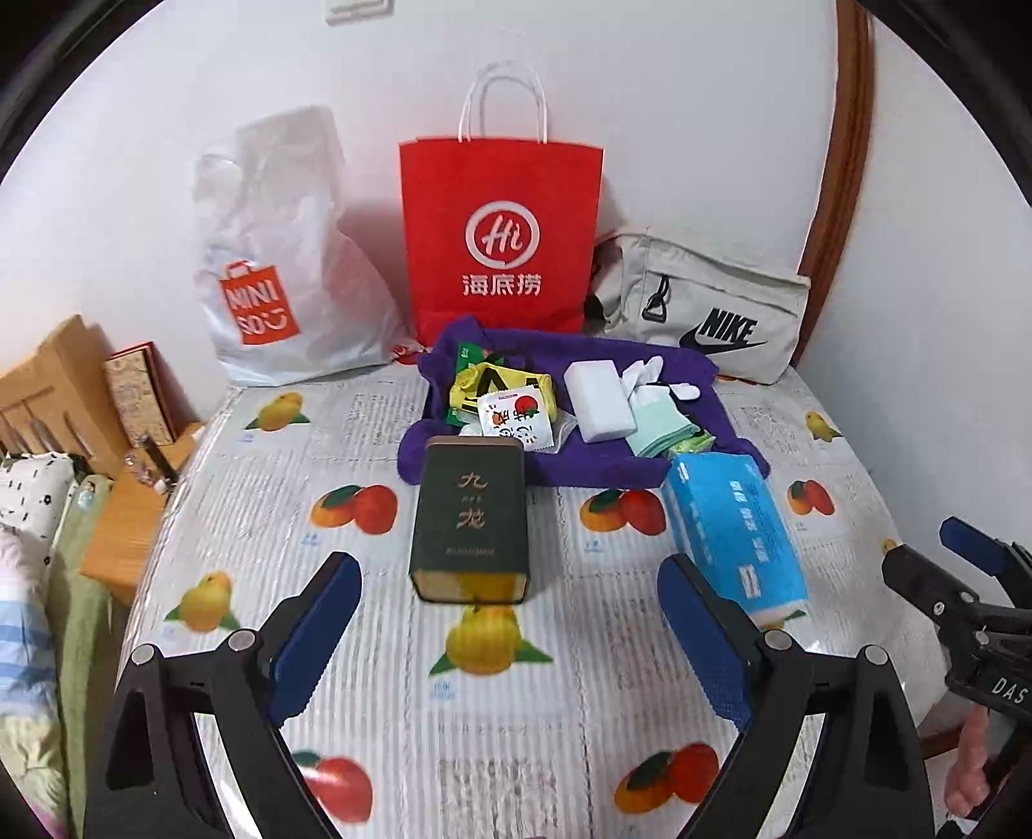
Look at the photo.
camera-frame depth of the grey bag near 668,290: 0.458 metres
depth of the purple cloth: 0.348 metres
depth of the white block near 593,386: 0.391 metres
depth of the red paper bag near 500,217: 0.395 metres
